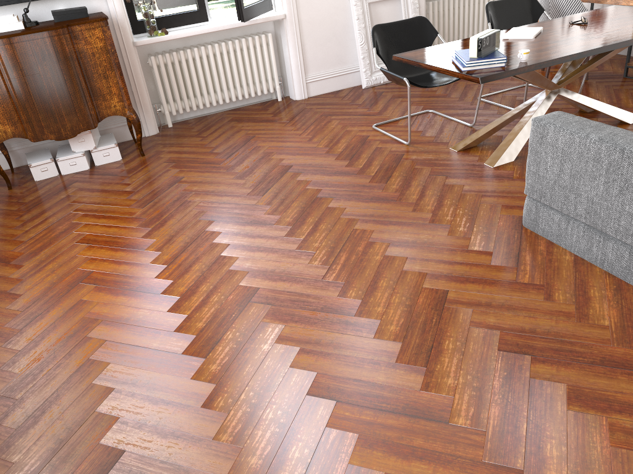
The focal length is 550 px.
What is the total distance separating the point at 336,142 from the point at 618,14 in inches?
97.0

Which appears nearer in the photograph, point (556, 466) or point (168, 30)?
point (556, 466)

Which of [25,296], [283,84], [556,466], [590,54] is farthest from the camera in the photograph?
[283,84]

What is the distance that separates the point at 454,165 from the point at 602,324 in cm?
193

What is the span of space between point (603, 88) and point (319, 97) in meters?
2.83

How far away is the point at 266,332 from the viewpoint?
2.62 m

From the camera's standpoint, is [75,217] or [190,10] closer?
[75,217]

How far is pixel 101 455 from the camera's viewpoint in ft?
6.89

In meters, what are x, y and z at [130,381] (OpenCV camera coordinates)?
(-0.83, 0.59, 2.44)

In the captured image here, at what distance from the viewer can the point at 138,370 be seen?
2502 millimetres

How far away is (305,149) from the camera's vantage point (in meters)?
4.74

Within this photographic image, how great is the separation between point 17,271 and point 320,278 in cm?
196

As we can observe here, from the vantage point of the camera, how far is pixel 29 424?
229 centimetres

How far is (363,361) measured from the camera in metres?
2.38

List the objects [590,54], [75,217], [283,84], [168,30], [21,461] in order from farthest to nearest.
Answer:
1. [283,84]
2. [168,30]
3. [75,217]
4. [590,54]
5. [21,461]

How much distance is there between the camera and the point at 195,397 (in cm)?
231

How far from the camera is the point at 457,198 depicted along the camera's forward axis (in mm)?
3598

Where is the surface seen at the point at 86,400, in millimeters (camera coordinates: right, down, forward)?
(-993, 655, 2370)

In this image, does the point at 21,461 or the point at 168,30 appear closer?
the point at 21,461

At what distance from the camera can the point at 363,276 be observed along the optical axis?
9.66 ft

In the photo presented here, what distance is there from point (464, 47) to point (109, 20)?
3.21m

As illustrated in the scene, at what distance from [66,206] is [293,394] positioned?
9.44ft

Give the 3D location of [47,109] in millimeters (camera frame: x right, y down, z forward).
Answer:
(-2212, -1150, 4513)
